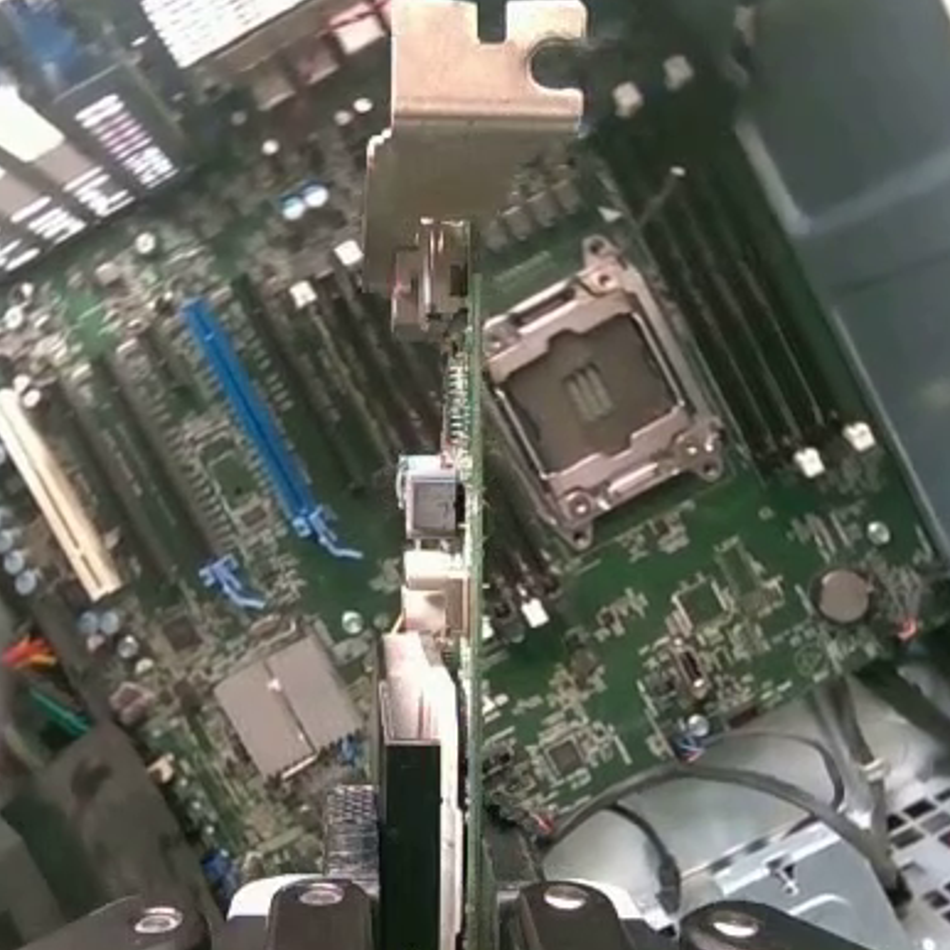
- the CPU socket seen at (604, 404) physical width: 7.3 cm
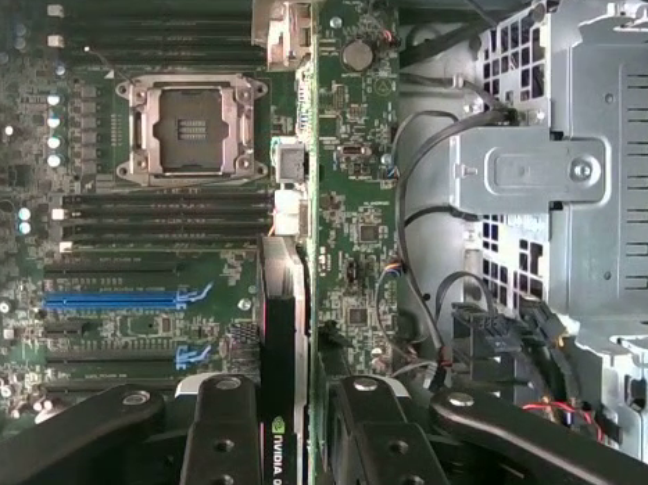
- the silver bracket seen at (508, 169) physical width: 4.8 cm
